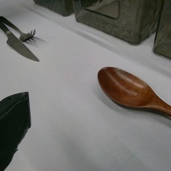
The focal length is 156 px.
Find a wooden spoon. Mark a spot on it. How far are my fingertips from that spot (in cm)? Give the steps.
Where the fingertips would meet: at (100, 94), depth ~ 11.2 cm
Wooden spoon: at (131, 92), depth ~ 15.8 cm
Forward = object depth - fingertip depth = 15.8 - 11.2 = 4.6 cm
Right of the fingertips ~ 3.5 cm
Down from the fingertips ~ 0.0 cm
Straight-line distance = sqrt(forward**2 + right**2 + down**2) = sqrt(4.6**2 + 3.5**2 + 0.0**2) = 5.8 cm
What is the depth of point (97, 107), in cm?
16.4
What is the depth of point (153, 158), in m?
0.12
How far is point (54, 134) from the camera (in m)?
0.15
